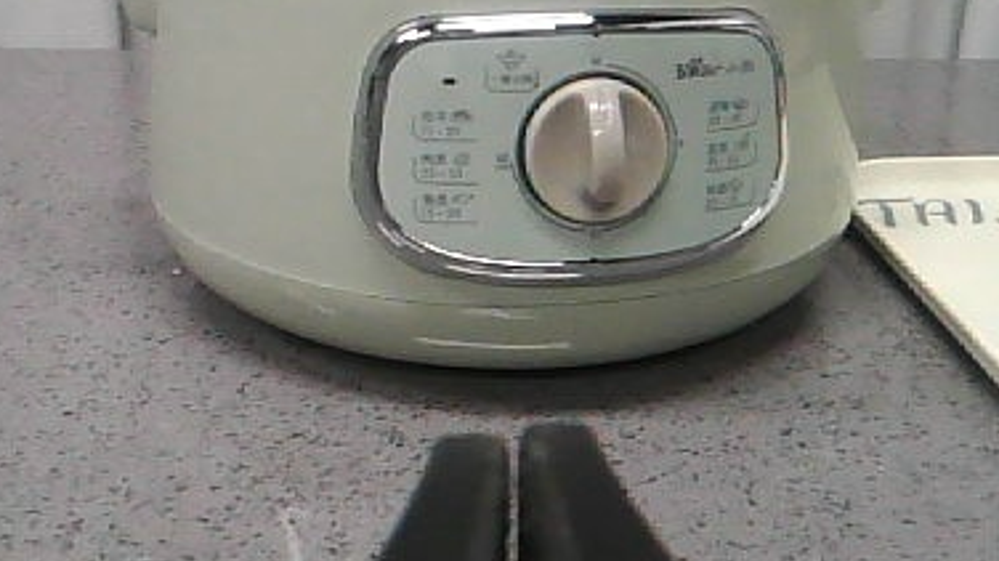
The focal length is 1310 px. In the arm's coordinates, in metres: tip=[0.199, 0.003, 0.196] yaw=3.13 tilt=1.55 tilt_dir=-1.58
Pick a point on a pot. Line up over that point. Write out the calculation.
Pot: at (508, 110)
Going straight down, the gripper lands: below the image
Gap right in the image ~ 0.005 m
Gap up in the image ~ 0.223 m
Image right, in the arm's axes = (cos(yaw), sin(yaw)) = (cos(3.13), sin(3.13)) = (-1.000, 0.012)
Image up, in the arm's axes = (-sin(yaw), cos(yaw)) = (-0.012, -1.000)
Move = gap right * image right + gap up * image up = 0.005 * (-1.000, 0.012) + 0.223 * (-0.012, -1.000) = (-0.008, -0.223) m
New position = tip + move = (0.199, 0.003) + (-0.008, -0.223) = (0.191, -0.220) m
Length of the move = sqrt((-0.008)**2 + (-0.223)**2) = 0.223 m
Lined up already (within 0.02 m)? 0.223 >= 0.02, so no
